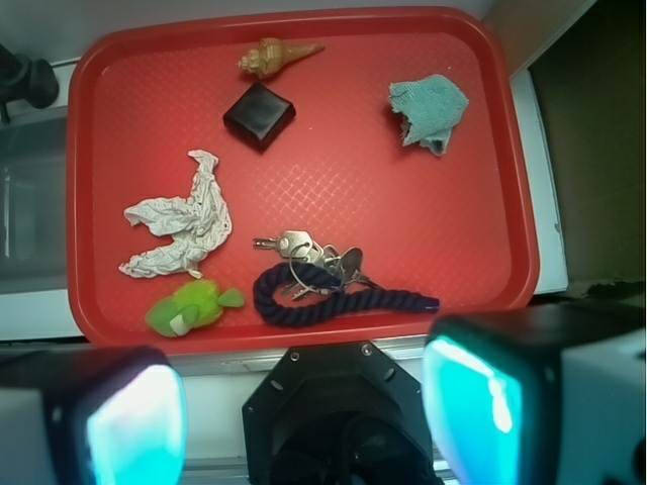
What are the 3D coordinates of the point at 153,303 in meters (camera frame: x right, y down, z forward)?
(-0.133, 0.049, 0.284)

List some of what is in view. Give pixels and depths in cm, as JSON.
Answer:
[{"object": "blue cloth", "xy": [428, 109], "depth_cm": 26.9}, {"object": "green plush toy", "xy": [188, 306], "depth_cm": 26.8}, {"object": "white rag", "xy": [180, 225], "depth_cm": 27.4}, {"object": "red tray", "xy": [504, 153], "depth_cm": 29.6}, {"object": "tan seashell", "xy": [276, 57], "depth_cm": 28.7}, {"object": "black box", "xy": [259, 116], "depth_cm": 28.0}]

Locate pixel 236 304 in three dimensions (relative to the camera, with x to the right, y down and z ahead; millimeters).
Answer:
(-60, 48, 280)

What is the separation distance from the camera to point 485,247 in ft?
0.969

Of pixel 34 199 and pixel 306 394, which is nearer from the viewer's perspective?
pixel 306 394

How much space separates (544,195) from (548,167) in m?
0.029

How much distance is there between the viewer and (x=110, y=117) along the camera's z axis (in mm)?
300

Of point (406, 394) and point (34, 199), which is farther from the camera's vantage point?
point (34, 199)

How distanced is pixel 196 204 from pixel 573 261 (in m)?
0.339

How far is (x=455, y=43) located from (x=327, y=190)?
199 millimetres

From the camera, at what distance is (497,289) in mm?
291

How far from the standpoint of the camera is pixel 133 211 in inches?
10.97

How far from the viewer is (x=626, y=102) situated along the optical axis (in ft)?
0.722

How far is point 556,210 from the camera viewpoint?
0.304 metres

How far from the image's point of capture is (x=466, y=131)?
1.003ft

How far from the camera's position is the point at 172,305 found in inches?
10.57

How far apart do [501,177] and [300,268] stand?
0.204 meters

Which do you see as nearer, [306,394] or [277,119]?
[306,394]
